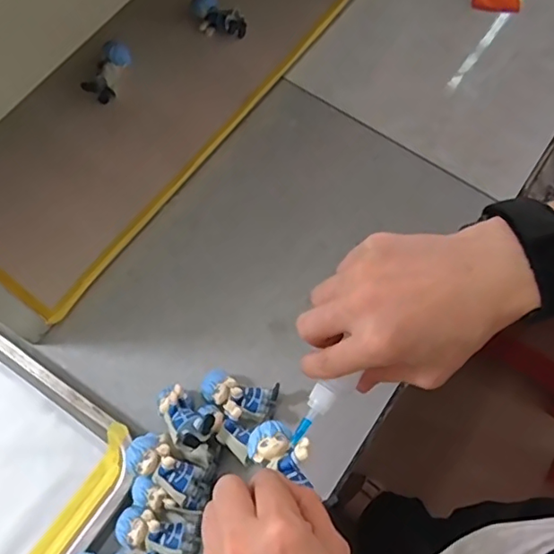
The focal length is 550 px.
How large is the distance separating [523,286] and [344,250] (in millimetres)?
251

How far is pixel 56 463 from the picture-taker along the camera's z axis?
1.439 feet

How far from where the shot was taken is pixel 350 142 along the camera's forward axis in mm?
554

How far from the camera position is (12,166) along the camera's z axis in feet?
1.672

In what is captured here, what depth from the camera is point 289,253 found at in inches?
20.29

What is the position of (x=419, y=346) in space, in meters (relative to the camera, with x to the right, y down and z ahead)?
(0.071, 0.035, 0.275)

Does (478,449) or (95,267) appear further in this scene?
(478,449)

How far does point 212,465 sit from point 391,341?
0.209 metres

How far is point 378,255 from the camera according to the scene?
29.2cm

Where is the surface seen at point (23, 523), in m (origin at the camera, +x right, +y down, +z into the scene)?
(-0.196, 0.191, 0.425)

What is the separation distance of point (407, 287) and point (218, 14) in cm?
42.9

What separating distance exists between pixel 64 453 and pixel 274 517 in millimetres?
254

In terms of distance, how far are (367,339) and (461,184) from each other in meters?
0.326

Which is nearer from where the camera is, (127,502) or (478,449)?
(127,502)

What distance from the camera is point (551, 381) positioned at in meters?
1.117

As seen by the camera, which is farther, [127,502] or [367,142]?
[367,142]

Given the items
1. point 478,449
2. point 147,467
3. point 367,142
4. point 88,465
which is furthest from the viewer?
point 478,449

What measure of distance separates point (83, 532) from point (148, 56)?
44.3 cm

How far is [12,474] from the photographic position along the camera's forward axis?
0.434 meters

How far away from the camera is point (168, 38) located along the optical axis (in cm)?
57.5

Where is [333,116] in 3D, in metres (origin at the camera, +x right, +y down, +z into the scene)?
(0.057, -0.164, 0.562)

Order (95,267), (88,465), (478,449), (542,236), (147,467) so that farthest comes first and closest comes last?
(478,449), (95,267), (88,465), (147,467), (542,236)

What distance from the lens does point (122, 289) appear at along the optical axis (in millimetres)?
494
